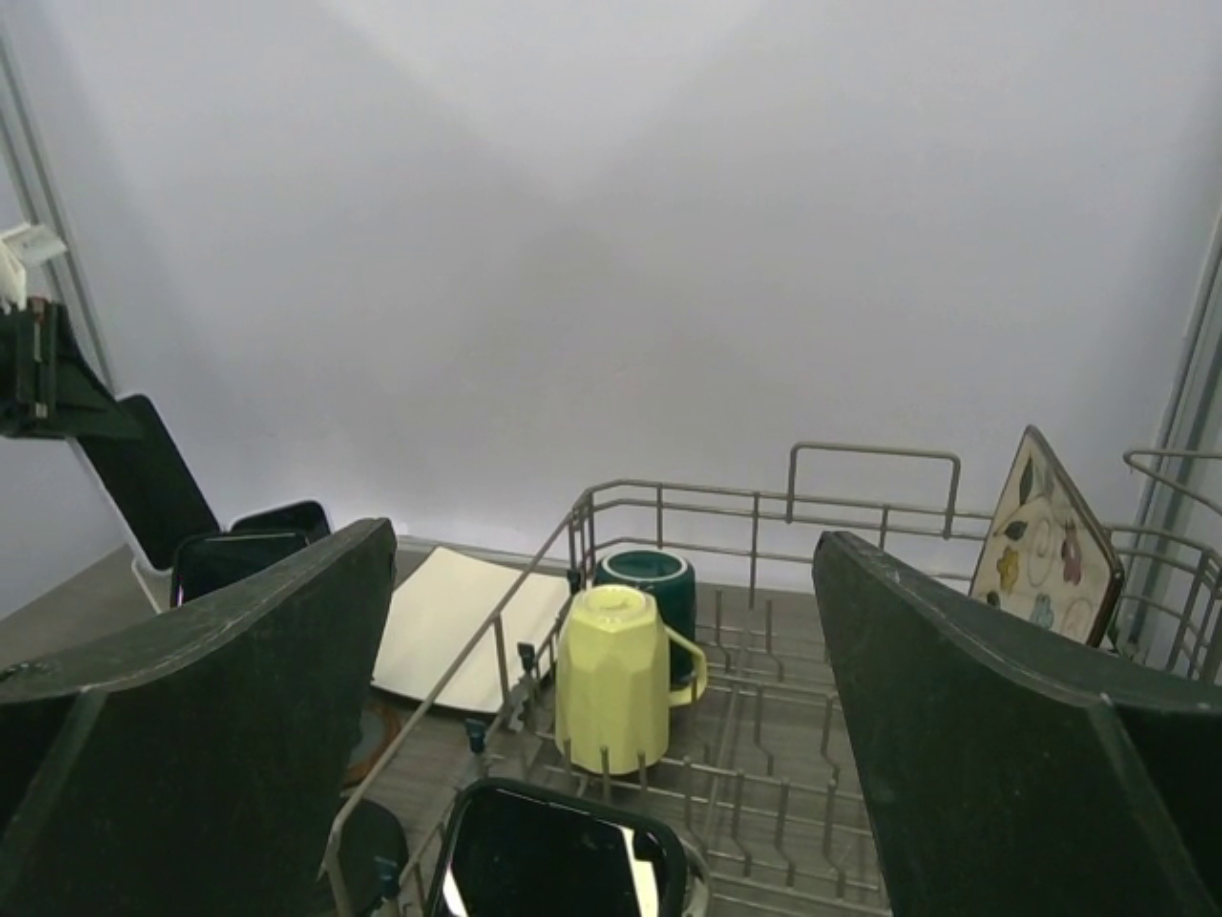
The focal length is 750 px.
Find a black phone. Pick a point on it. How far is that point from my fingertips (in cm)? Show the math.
Where the fingertips would meet: at (599, 548), depth ≈ 14.9 cm
Black phone: at (527, 851), depth ≈ 22.4 cm
Ahead = object depth - fingertip depth = 22.4 - 14.9 = 7.5 cm
Right of the fingertips ≈ -2.3 cm
Down from the fingertips ≈ 10.0 cm
Total distance = √(ahead² + right² + down²) = √(7.5² + (-2.3)² + 10.0²) = 12.7 cm
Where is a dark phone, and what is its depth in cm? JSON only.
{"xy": [210, 562], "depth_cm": 40.3}
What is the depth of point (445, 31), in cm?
67.8
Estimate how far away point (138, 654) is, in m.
0.081
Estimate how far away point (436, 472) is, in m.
0.891
